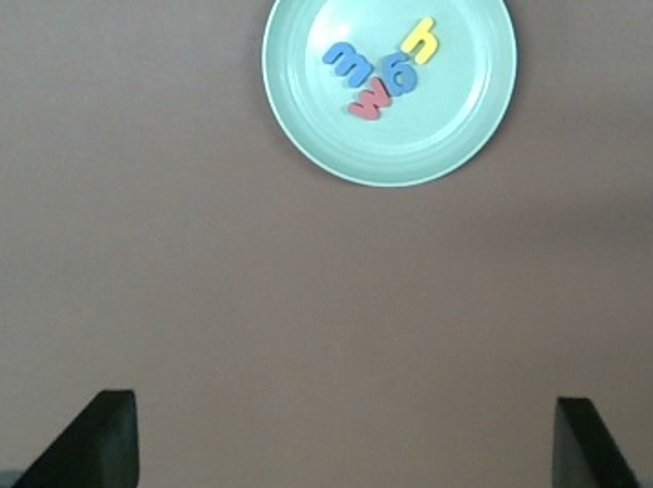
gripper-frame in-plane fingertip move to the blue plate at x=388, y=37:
right by 0.3 in, then up by 5.1 in
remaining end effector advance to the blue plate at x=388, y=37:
16.6 in
